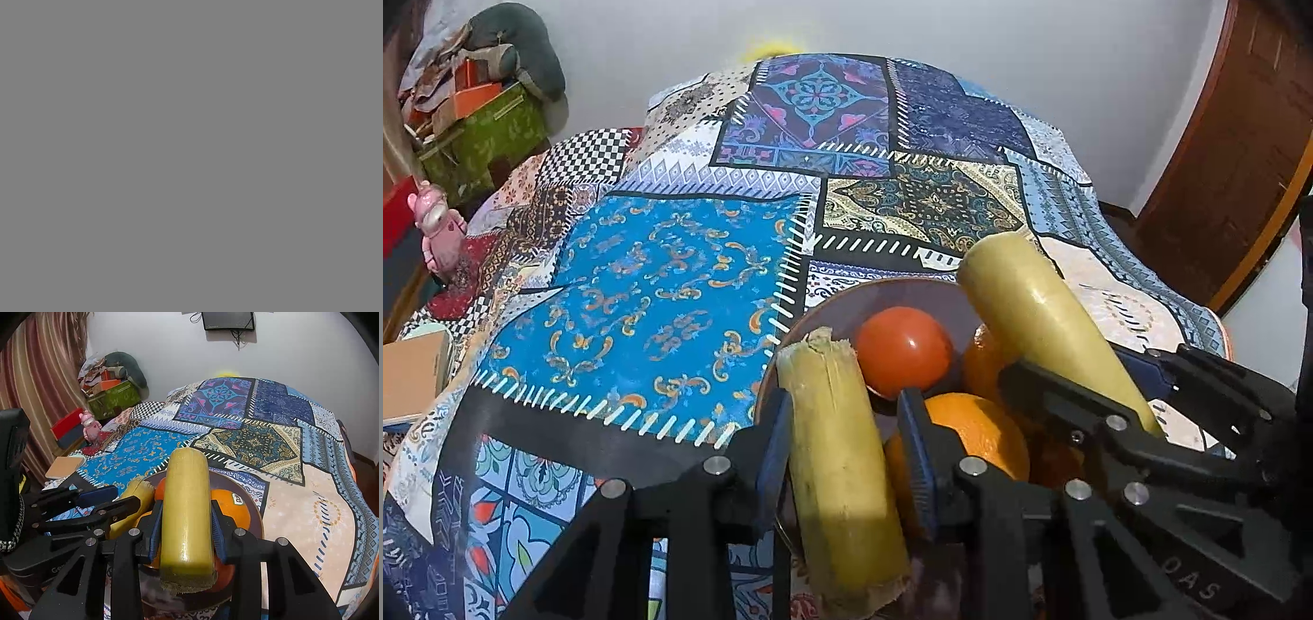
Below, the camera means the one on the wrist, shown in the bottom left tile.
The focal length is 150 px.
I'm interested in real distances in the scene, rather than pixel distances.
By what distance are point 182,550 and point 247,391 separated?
1.543 ft

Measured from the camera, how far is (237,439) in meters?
0.312

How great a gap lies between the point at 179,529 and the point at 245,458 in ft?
0.722

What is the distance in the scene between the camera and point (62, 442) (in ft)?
2.260

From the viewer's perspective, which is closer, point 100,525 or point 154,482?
point 100,525

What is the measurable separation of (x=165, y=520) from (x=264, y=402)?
1.393 ft

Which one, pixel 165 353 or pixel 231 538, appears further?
pixel 165 353

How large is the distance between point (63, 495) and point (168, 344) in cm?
144.6

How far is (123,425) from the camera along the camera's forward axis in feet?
2.793

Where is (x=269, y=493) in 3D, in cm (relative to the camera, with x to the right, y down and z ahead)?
(12.7, 3.6, 19.3)

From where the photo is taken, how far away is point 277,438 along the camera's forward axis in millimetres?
294

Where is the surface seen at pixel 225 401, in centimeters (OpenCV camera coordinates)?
(12.0, -20.4, 39.7)

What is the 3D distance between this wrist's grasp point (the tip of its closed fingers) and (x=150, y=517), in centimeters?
4.5

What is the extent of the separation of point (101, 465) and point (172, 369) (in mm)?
1287

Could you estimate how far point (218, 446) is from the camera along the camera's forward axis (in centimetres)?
28.5

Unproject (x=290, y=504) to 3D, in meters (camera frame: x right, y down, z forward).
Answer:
(0.149, 0.050, 0.164)

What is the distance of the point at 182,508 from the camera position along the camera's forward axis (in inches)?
3.58

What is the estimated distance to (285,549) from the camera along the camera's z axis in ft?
0.177

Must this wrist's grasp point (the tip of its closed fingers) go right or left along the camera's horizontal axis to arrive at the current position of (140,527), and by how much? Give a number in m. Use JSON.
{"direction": "left", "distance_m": 0.029}

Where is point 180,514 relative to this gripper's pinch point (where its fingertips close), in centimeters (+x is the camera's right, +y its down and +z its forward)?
(-0.4, -0.8, -4.0)

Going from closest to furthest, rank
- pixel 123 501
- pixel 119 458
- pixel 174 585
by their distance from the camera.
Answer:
pixel 174 585 → pixel 123 501 → pixel 119 458

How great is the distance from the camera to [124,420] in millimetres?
884

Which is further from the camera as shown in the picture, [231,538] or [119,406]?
[119,406]

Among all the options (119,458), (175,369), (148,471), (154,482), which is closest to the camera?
(154,482)

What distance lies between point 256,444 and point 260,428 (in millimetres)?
63

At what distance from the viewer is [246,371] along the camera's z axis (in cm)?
93.9

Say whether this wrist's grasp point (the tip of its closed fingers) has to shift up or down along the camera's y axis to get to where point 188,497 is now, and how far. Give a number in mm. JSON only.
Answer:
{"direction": "up", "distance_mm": 18}
